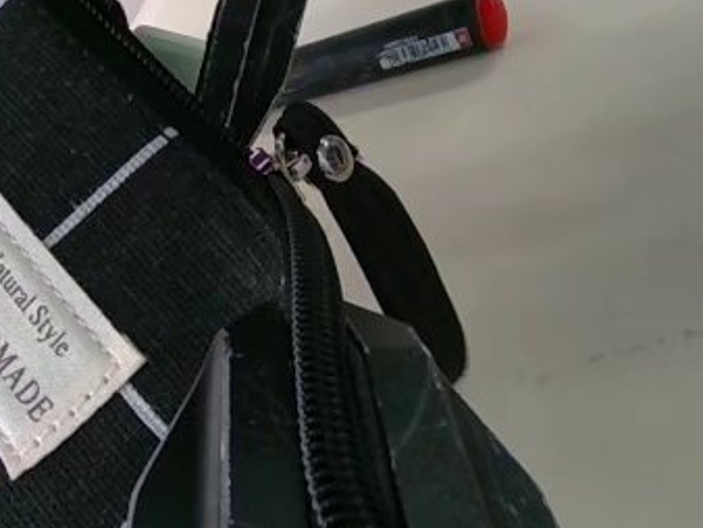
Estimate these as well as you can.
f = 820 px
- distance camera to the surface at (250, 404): 71 millimeters
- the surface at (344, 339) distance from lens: 81 millimeters
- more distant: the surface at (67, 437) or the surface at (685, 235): the surface at (685, 235)
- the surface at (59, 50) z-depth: 133 millimeters
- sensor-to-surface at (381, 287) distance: 148 millimeters
